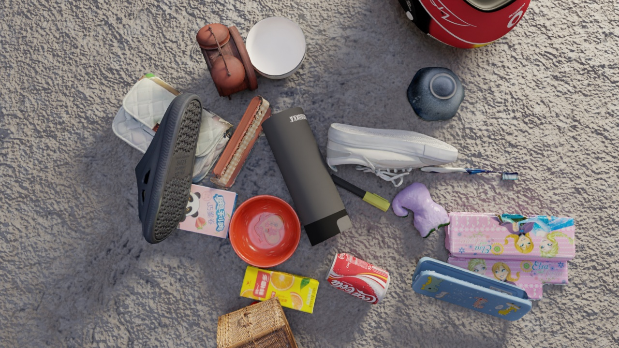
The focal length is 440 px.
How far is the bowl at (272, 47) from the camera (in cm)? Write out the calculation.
Edge pixels: (275, 16), (275, 79)
True size across the line of sight ≈ 11.8 cm
Apparent size = 79 - 16 = 63 px
Depth = focal length · true size / apparent size = 440 · 11.8 / 63 = 82.4 cm
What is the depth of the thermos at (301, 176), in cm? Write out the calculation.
Edge pixels: (278, 112), (331, 237)
True size across the line of sight ≈ 24.7 cm
Apparent size = √((331 - 278)² + (237 - 112)²) = 136 px
Depth = focal length · true size / apparent size = 440 · 24.7 / 136 = 79.9 cm
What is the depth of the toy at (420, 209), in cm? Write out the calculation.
Edge pixels: (401, 190), (435, 230)
True size across the line of sight ≈ 9.7 cm
Apparent size = √((435 - 401)² + (230 - 190)²) = 52 px
Depth = focal length · true size / apparent size = 440 · 9.7 / 52 = 82.1 cm
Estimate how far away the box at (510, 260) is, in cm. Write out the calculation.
Edge pixels: (445, 246), (575, 252)
True size across the line of sight ≈ 24.0 cm
Apparent size = √((575 - 445)² + (252 - 246)²) = 130 px
Depth = focal length · true size / apparent size = 440 · 24.0 / 130 = 81.2 cm
